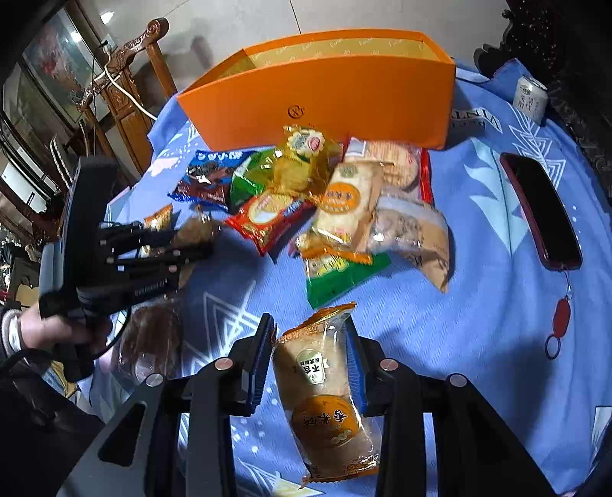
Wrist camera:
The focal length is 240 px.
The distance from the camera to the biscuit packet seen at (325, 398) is 9.0 centimetres.
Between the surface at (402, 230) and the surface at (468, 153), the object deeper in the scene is the surface at (468, 153).
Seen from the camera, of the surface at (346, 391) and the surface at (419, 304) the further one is the surface at (419, 304).
